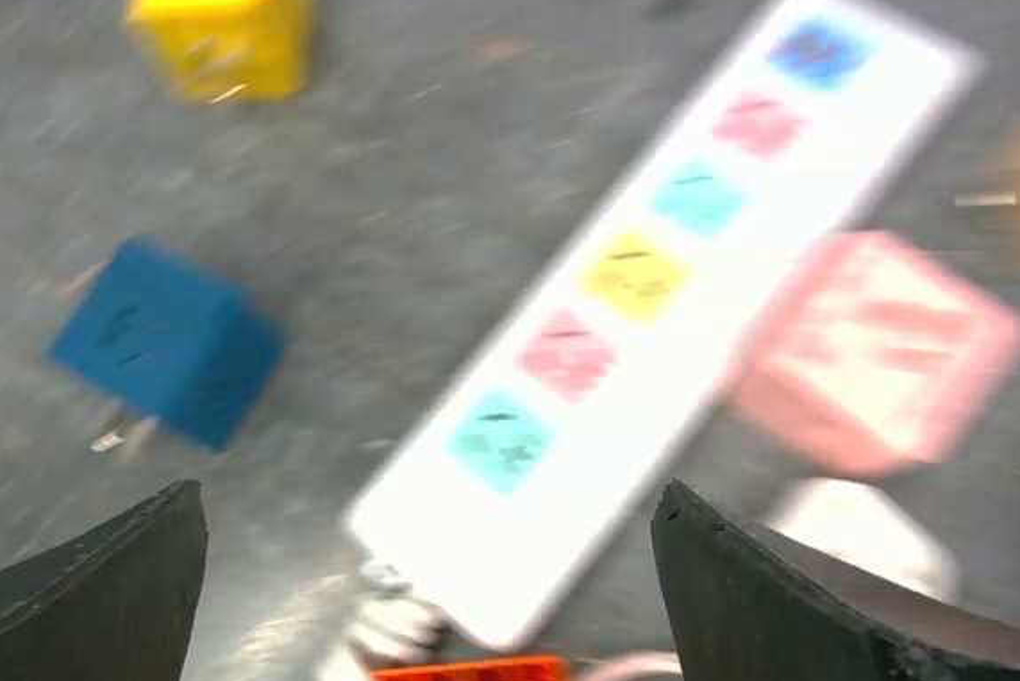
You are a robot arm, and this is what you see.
Q1. Is a leftward move in the image the correct choice for getting from the white power strip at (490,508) to the pink adapter at (885,347)?
A1. no

Q2. Suppose a tracker confused the two and placed the pink adapter at (885,347) at the white power strip's location. In the image, is its error toward the left or right?
A2. left

Q3. A puck slides from the yellow cube adapter at (217,25) horizontally toward the left border of the image. Will it go over the image's central vertical line?
A3. no

